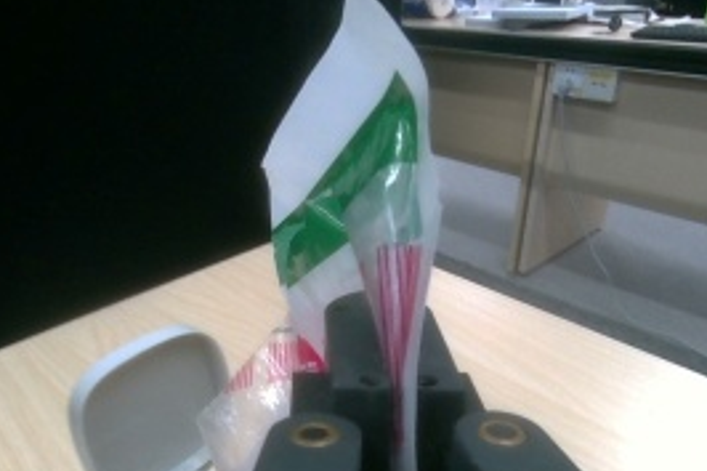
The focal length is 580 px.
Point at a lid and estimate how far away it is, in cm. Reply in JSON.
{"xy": [144, 389], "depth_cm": 25.0}
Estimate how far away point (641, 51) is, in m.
1.040
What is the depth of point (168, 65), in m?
0.881
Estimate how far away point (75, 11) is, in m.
0.785
